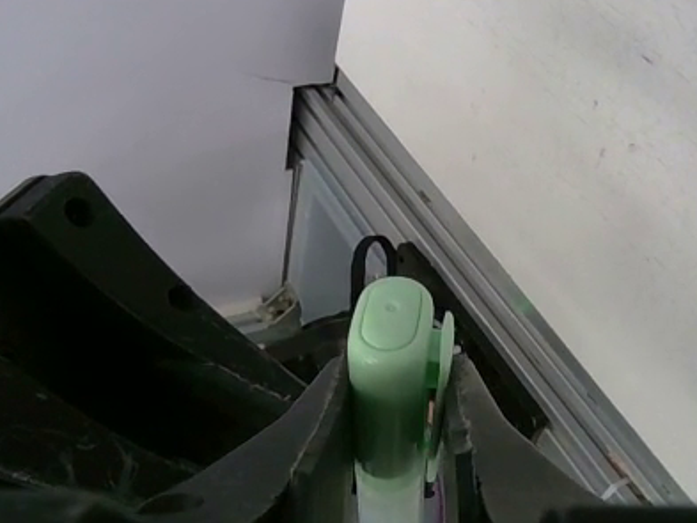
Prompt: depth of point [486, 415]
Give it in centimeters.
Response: About 10.5 cm.

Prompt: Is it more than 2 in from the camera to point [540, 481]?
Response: Yes.

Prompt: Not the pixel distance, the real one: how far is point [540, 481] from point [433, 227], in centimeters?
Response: About 47.4 cm.

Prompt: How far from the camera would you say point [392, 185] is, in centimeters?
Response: About 60.0 cm.

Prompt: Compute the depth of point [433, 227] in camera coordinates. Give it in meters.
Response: About 0.548 m.

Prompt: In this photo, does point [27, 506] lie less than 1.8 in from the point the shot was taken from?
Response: Yes.

